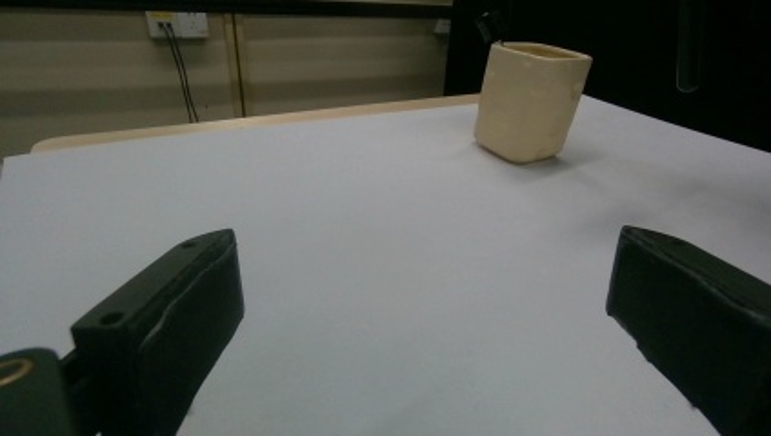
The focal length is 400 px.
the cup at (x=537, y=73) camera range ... 365 mm
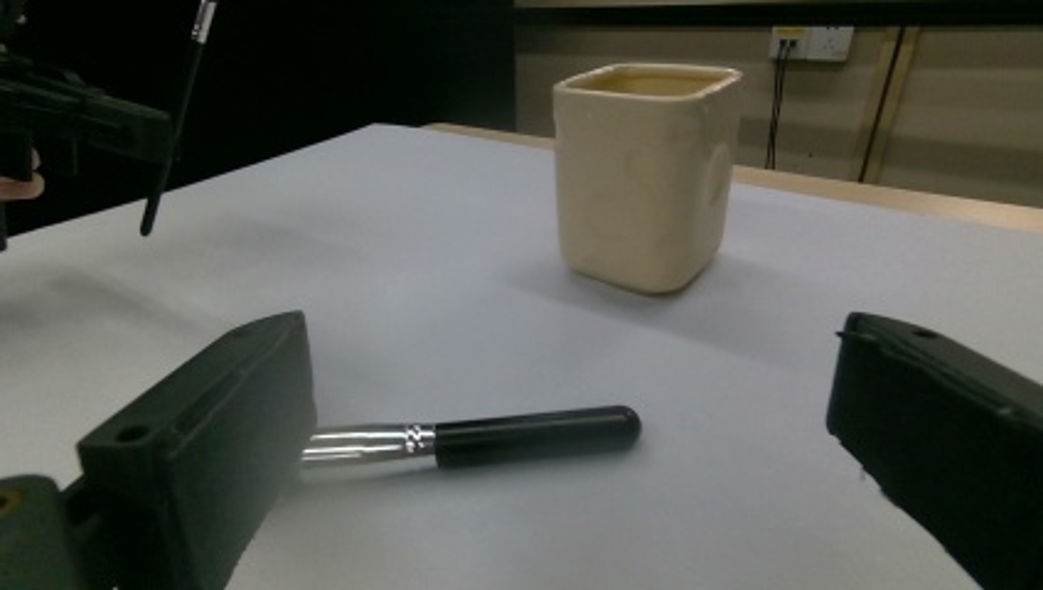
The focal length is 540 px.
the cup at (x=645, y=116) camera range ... 245 mm
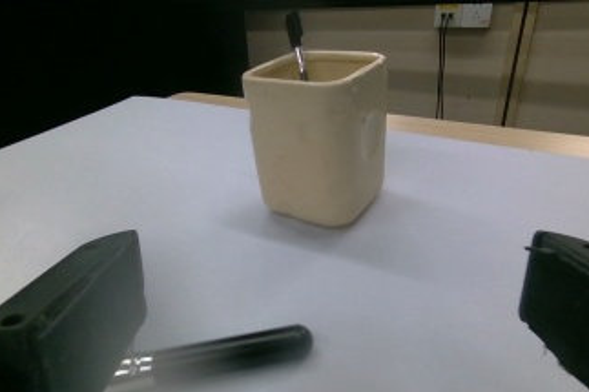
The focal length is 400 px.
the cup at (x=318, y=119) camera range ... 242 mm
